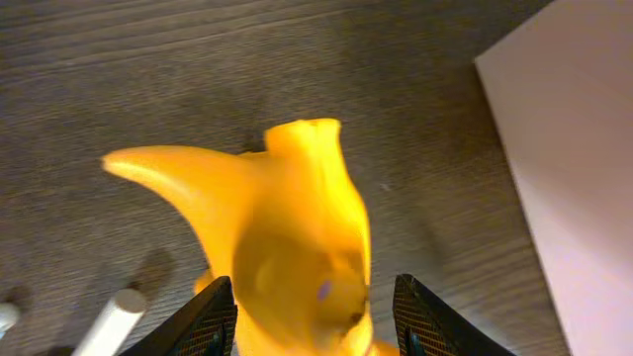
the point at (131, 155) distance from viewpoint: 9.7 centimeters
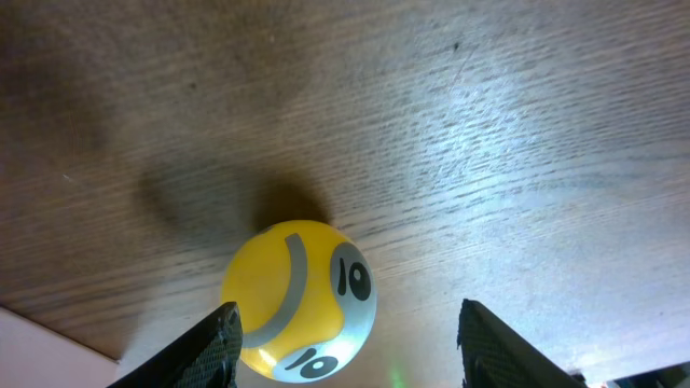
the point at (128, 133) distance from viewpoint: 11.1 centimeters
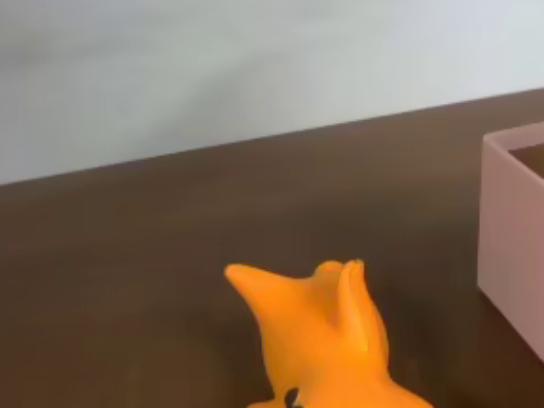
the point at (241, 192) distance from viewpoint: 53.3 centimeters
